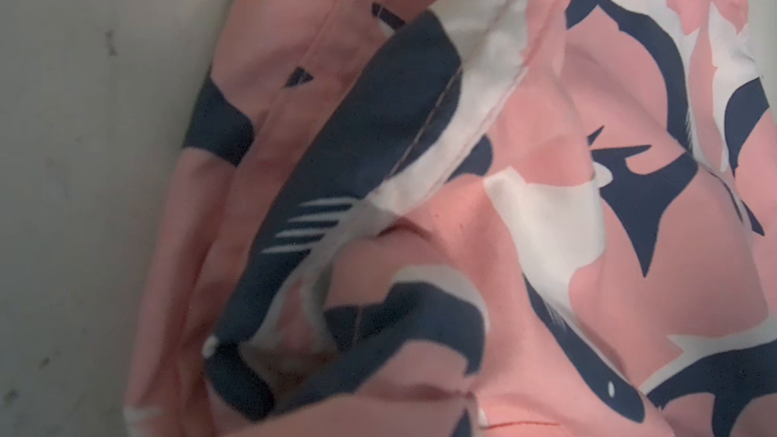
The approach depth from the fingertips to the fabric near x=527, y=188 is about 3.5cm.
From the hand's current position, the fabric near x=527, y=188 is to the right.
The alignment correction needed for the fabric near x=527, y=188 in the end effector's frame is 3.3cm right and 3.4cm up.
